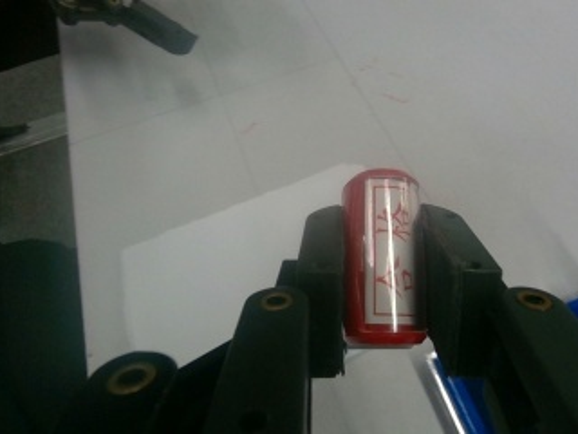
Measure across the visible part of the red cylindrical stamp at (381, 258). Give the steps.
Real size: about 4.2 cm
Opposite edges: (377, 171), (386, 346)
Size in pixels = sqrt((386 - 377)^2 + (346 - 171)^2) = 175 px
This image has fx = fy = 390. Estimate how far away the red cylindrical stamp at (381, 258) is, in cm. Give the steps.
Depth = focal length * real size / size in pixels = 390 * 4.2 / 175 = 9.4 cm
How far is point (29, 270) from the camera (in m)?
0.300
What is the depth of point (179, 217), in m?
0.231
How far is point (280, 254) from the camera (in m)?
0.215
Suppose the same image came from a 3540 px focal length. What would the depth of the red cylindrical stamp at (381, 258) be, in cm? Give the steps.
Depth = focal length * real size / size in pixels = 3540 * 4.2 / 175 = 85.0 cm
